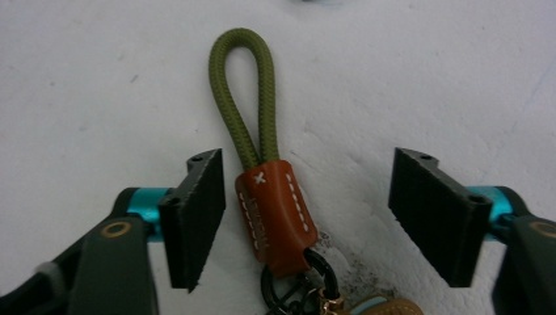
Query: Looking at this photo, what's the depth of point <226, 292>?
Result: Roughly 10.8 cm.
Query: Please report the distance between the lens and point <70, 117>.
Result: Roughly 13.5 cm.
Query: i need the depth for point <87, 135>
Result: Roughly 13.2 cm.
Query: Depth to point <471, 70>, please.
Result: Roughly 11.5 cm.
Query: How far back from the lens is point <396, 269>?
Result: Roughly 10.3 cm.
